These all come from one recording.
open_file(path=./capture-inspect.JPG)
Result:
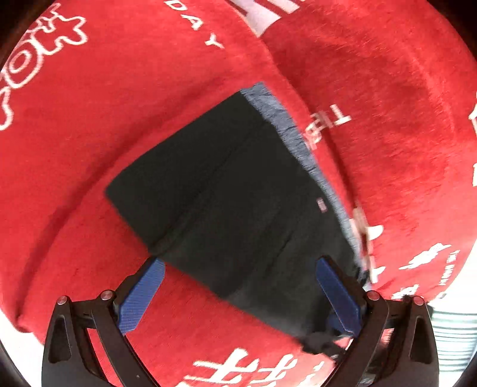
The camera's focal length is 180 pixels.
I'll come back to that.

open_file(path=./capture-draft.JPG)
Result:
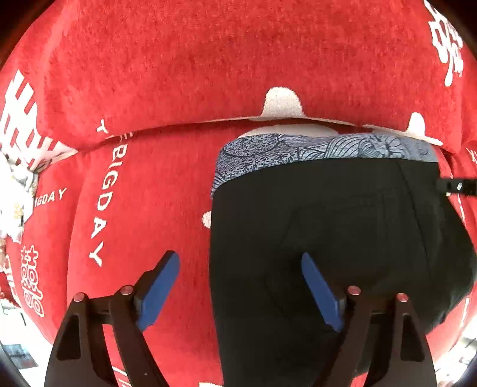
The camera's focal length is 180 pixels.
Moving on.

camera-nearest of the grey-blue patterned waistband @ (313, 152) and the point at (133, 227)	grey-blue patterned waistband @ (313, 152)
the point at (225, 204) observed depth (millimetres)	145
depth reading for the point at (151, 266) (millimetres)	185
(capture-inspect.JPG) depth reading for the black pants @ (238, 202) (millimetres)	150
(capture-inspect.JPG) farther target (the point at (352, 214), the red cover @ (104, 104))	point at (352, 214)
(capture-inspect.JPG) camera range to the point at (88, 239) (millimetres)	101
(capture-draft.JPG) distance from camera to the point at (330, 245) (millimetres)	113
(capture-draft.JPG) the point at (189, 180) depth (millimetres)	218
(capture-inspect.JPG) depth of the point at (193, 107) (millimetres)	167
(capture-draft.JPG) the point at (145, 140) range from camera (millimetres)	257
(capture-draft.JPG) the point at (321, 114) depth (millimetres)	182
